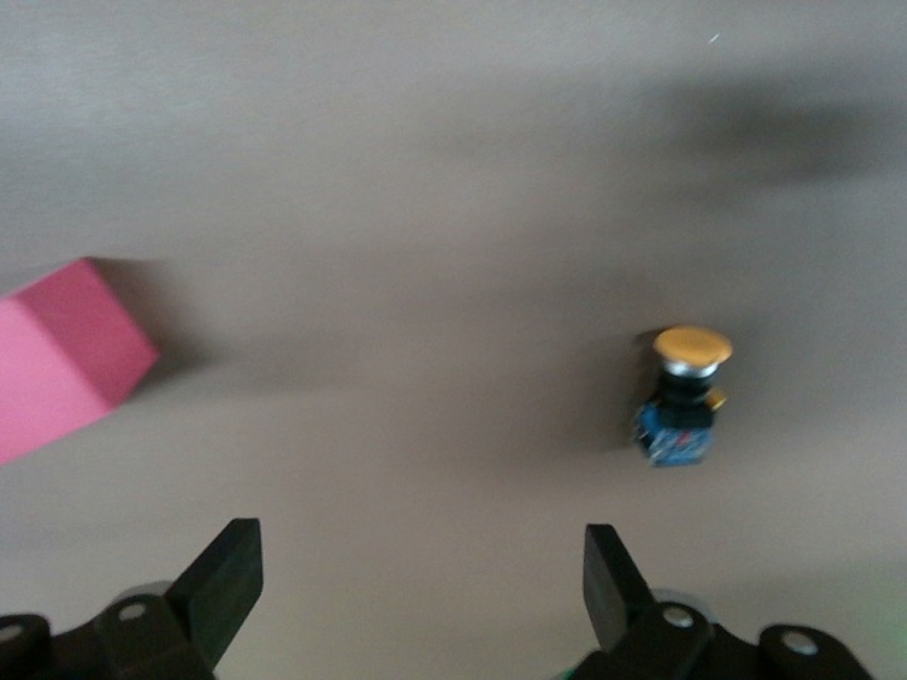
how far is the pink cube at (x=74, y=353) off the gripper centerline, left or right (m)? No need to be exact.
left 0.15

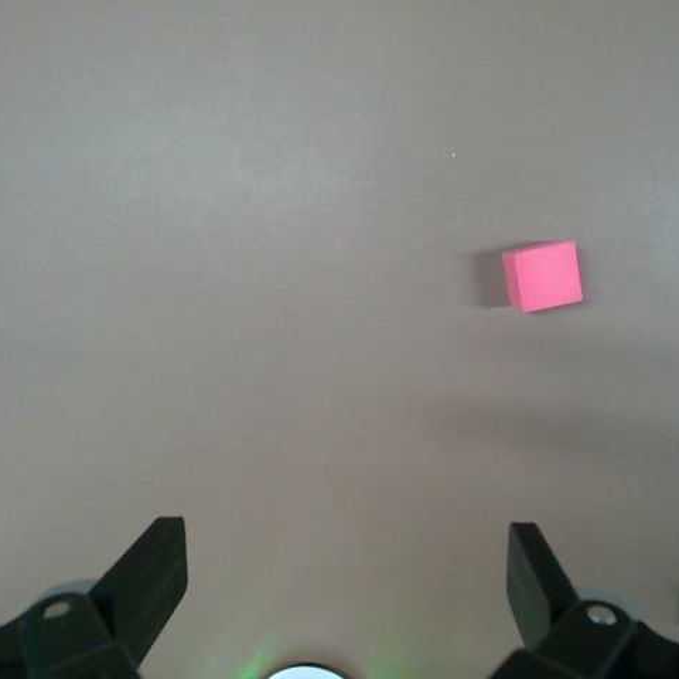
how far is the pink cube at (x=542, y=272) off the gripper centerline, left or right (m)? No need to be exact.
right 0.17

